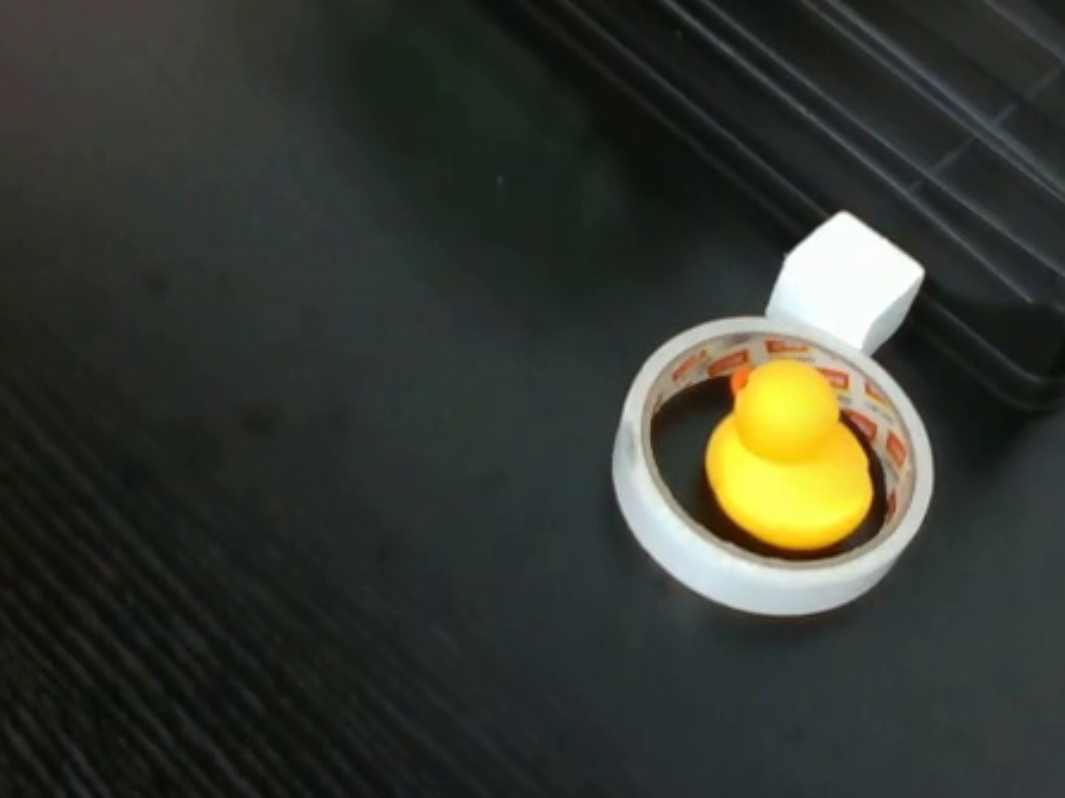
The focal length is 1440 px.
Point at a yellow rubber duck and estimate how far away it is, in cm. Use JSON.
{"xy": [785, 470], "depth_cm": 40.9}
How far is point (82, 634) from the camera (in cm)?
36.1
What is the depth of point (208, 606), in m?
0.373
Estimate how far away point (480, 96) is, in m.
0.488
